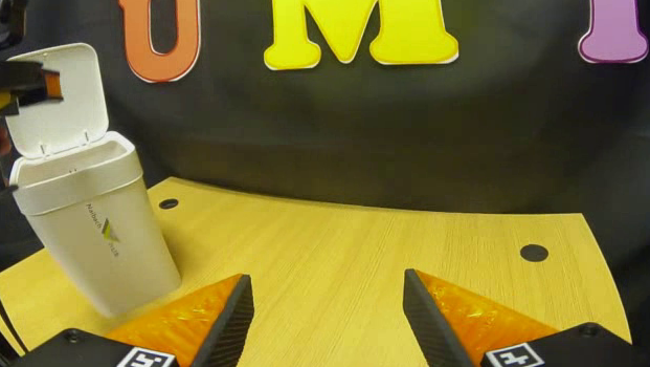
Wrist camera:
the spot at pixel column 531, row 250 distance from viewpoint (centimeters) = 52.9
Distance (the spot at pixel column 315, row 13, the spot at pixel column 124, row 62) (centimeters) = 55.7
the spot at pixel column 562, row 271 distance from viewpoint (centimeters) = 45.8
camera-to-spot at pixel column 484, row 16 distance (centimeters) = 41.0
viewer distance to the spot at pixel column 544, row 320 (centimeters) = 38.1
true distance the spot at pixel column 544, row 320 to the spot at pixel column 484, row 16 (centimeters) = 53.3
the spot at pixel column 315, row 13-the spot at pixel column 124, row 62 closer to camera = spot at pixel column 315, row 13
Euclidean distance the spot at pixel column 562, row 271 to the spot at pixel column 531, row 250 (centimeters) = 8.4
